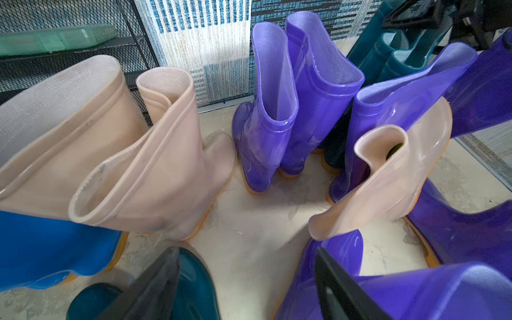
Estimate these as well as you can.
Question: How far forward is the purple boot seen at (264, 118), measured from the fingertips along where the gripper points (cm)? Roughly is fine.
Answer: 10 cm

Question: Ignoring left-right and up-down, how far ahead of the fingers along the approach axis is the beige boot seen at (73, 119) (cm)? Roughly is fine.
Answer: 9 cm

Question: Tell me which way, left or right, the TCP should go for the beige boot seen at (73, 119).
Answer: left

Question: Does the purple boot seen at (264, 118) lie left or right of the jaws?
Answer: right

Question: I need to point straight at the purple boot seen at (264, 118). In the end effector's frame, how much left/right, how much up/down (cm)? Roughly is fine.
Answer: right: 2 cm; up: 4 cm

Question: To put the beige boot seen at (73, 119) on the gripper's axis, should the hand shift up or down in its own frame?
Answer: up

